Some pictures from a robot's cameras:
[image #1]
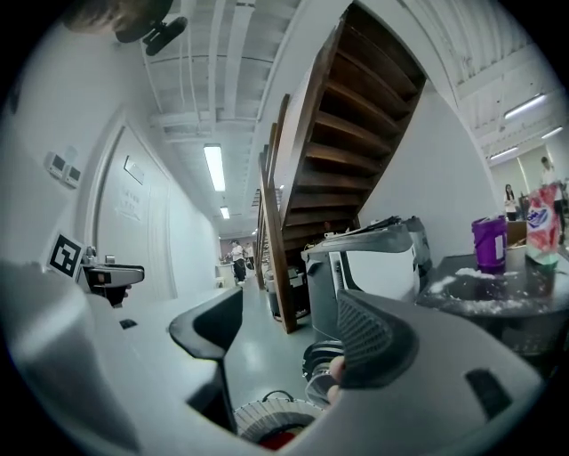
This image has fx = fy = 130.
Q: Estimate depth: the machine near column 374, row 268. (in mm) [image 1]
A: The photo places the machine near column 374, row 268 at a depth of 541 mm.
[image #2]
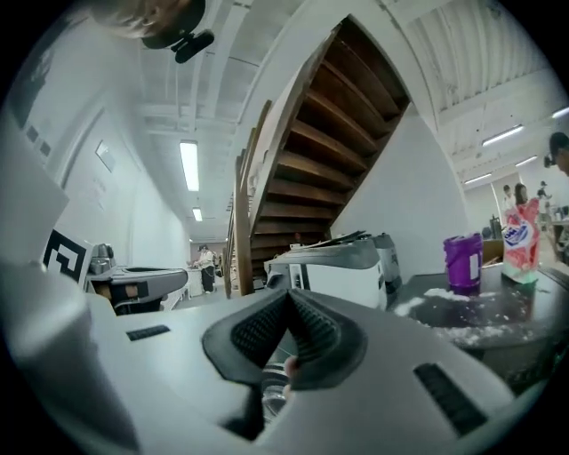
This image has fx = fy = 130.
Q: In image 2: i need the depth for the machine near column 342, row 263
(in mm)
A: From the look of it, the machine near column 342, row 263 is 533 mm from the camera.
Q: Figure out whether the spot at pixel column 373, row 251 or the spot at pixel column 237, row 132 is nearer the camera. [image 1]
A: Between the spot at pixel column 237, row 132 and the spot at pixel column 373, row 251, the one more in the foreground is the spot at pixel column 373, row 251.
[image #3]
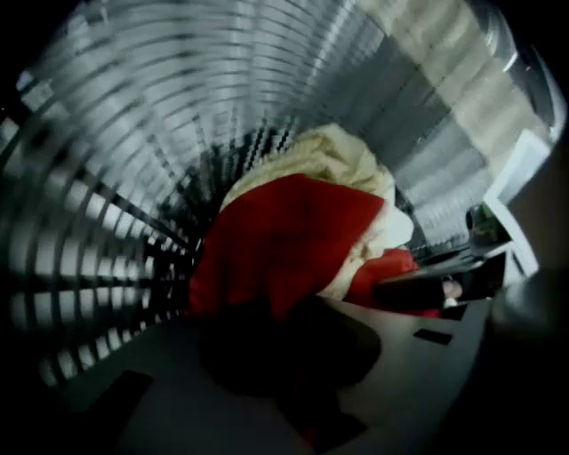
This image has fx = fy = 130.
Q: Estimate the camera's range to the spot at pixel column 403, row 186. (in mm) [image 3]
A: The spot at pixel column 403, row 186 has a depth from the camera of 185 mm.
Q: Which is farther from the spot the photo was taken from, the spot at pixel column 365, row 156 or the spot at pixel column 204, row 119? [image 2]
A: In terms of distance to the camera, between the spot at pixel column 365, row 156 and the spot at pixel column 204, row 119 the larger belongs to the spot at pixel column 365, row 156.
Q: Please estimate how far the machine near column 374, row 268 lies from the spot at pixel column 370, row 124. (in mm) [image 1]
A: Going straight from the machine near column 374, row 268 to the spot at pixel column 370, row 124 covers 1369 mm.
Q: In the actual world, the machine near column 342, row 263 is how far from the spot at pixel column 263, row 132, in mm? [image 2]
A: The vector from the machine near column 342, row 263 to the spot at pixel column 263, row 132 has a length of 1381 mm.
